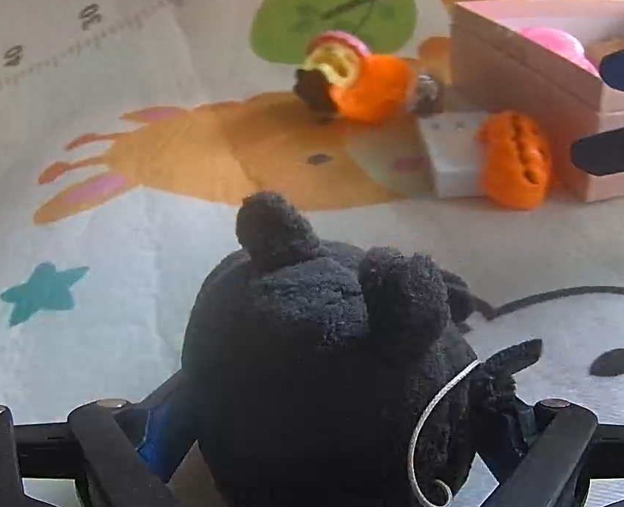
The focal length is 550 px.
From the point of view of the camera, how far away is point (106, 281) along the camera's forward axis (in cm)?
24.2

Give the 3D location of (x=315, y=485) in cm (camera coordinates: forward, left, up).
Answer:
(9.9, 0.0, -4.4)

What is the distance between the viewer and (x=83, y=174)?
336 mm

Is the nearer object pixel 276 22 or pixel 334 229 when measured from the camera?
pixel 334 229

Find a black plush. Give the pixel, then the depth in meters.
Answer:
(329, 375), 0.102 meters

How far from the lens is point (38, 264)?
256 millimetres

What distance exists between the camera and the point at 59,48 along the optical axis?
533 millimetres

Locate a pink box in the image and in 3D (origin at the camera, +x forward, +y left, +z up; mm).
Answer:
[565,80], at (259, -133, 91)

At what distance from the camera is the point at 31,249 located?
0.883 feet

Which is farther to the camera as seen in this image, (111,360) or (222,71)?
(222,71)

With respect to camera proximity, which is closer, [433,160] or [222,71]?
[433,160]

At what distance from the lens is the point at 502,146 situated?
0.26 metres

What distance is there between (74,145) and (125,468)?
362mm

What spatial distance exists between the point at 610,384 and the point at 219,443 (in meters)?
0.14

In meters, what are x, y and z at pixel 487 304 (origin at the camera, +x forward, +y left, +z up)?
(0.219, -0.072, -0.021)

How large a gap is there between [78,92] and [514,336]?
0.48m

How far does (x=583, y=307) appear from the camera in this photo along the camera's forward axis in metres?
0.21

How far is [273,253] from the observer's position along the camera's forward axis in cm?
11.9

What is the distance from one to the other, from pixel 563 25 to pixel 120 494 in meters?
0.46
